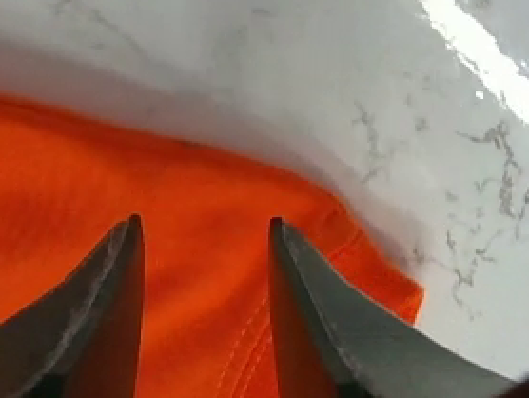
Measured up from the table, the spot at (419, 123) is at 0 centimetres.
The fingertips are 3 centimetres off the table.
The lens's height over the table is 16 centimetres.
